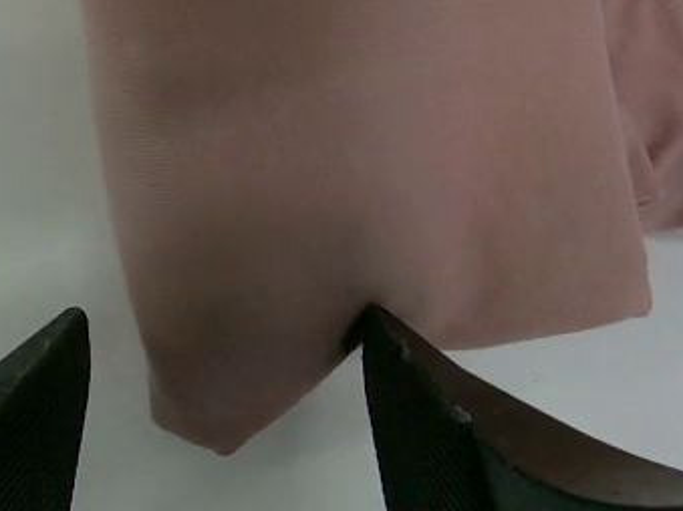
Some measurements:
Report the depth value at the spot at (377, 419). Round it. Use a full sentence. The distance from the camera to the spot at (377, 419) is 14 centimeters.
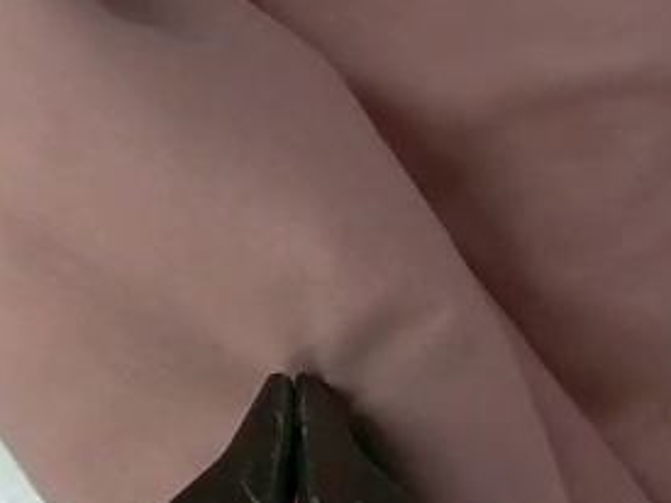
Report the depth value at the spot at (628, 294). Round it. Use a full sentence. The distance from the camera to the spot at (628, 294) is 16 centimeters.
